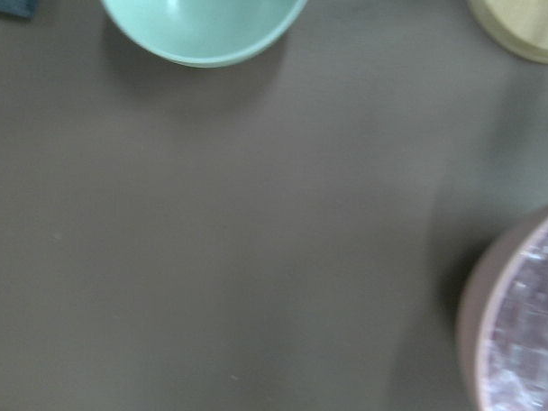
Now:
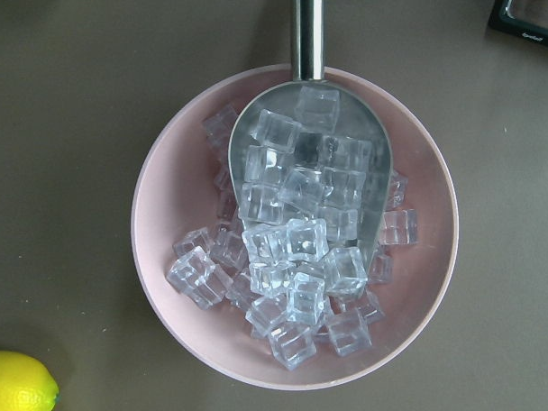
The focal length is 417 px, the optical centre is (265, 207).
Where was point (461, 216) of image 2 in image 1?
out of view
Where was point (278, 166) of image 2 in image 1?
out of view
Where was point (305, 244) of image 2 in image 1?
out of view
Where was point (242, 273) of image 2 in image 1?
out of view
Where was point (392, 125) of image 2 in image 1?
out of view
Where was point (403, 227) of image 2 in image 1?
out of view
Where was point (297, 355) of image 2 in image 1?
out of view
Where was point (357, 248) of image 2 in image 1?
out of view
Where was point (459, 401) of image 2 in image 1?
out of view
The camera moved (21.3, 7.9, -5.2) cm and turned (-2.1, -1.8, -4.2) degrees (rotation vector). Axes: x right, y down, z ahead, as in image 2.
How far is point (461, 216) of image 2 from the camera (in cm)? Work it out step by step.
Match in image 1: out of view, so can't triangulate
Depth by eye: about 34.5 cm
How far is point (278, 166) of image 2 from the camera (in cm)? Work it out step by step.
Match in image 1: out of view, so can't triangulate
Depth by eye: about 26.6 cm
